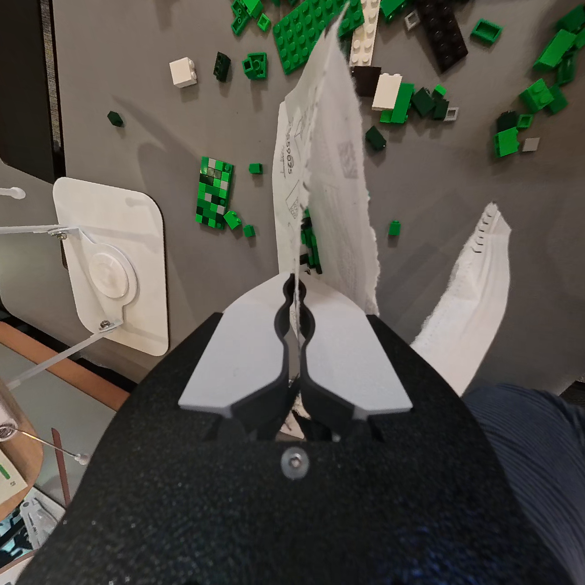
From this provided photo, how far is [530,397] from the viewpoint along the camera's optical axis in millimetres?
211

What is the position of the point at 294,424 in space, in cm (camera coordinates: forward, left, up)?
(32.5, -0.3, -17.5)

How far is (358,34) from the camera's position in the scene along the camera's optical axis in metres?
0.18

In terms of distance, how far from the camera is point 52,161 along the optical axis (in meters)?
0.30

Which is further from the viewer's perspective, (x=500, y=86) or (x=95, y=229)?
(x=95, y=229)

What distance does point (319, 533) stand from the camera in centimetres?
4.1

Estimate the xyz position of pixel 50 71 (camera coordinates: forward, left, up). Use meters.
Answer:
(0.264, 0.261, 0.238)

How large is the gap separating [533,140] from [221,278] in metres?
0.29

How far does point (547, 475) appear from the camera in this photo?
17.2 cm

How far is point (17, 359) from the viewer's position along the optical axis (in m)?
0.40

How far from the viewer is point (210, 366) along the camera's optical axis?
0.07 metres

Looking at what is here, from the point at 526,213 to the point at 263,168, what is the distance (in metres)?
0.22

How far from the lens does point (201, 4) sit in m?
0.20

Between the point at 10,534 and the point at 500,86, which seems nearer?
the point at 500,86

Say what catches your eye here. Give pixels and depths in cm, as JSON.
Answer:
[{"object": "dark ribbed sleeve", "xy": [522, 443], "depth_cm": 18.5}, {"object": "black plate", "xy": [443, 38], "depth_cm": 16.5}, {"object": "green patterned plate", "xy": [215, 193], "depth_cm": 25.0}, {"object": "grey table", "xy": [158, 126], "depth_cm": 25.0}, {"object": "large green plate", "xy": [310, 34], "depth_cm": 18.3}, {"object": "torn white paper bag", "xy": [329, 177], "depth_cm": 9.4}]

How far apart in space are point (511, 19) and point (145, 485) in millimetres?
291
